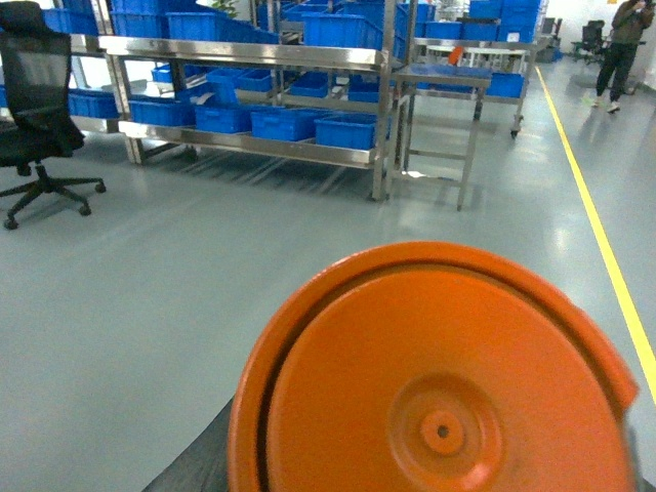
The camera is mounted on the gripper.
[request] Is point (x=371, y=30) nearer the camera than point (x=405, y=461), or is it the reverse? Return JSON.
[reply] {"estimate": "point (x=405, y=461)"}
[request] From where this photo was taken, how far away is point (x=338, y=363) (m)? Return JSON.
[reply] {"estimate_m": 0.08}
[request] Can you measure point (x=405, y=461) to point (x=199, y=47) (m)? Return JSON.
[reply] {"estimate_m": 2.80}
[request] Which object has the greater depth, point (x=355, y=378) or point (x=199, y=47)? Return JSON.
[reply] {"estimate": "point (x=199, y=47)"}
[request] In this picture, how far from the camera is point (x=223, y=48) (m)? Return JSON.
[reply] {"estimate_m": 2.38}
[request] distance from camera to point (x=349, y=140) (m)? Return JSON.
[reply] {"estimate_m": 2.43}
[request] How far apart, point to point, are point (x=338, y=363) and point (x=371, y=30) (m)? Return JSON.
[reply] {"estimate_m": 2.50}
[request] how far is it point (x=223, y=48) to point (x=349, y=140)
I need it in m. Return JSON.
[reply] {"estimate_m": 0.90}
